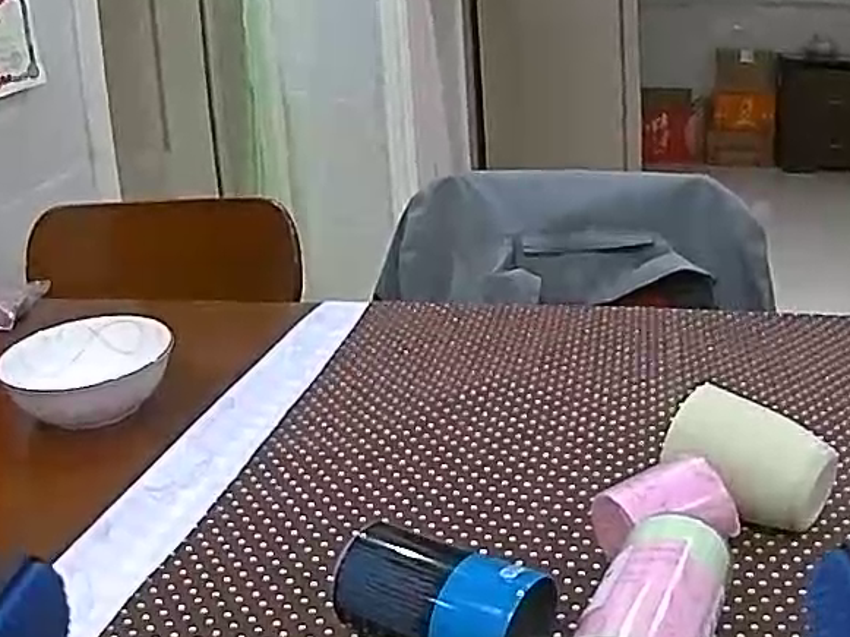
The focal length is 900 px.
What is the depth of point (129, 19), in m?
2.339
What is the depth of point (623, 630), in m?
0.384
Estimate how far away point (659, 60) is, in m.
4.881
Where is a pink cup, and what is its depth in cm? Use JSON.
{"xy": [688, 488], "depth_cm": 50.0}
